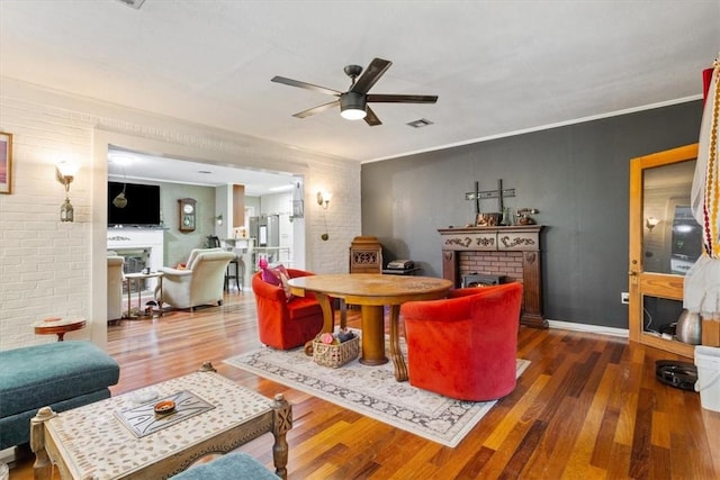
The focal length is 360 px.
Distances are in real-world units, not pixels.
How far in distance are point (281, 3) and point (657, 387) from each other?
3.73m

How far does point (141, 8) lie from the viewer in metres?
2.14

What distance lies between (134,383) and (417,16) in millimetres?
3443

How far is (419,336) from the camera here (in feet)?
8.52

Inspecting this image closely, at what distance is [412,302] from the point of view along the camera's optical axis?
2.60 metres

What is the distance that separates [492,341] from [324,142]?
12.2ft

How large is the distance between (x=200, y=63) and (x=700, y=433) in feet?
13.7

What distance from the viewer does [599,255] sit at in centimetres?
422

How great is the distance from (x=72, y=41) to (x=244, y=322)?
3.64 meters

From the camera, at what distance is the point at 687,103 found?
12.0 ft

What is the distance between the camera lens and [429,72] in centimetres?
299

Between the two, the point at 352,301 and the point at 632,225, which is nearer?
the point at 352,301

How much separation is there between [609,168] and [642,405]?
2.77m

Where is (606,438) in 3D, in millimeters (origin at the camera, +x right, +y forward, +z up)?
(1399, 2025, -1128)

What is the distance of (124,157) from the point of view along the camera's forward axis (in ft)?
20.2

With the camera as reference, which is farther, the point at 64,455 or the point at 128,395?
the point at 128,395

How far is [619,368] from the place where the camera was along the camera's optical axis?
10.1 feet

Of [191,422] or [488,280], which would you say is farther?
[488,280]

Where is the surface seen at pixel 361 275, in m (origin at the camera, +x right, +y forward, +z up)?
(0.02, 3.98, -0.40)

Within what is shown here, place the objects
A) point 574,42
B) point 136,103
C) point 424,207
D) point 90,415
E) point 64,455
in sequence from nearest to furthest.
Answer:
point 64,455 → point 90,415 → point 574,42 → point 136,103 → point 424,207

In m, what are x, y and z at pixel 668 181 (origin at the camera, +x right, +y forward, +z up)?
(3.15, 3.65, 0.60)

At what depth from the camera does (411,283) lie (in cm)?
324

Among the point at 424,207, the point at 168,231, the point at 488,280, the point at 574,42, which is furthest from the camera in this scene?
the point at 168,231
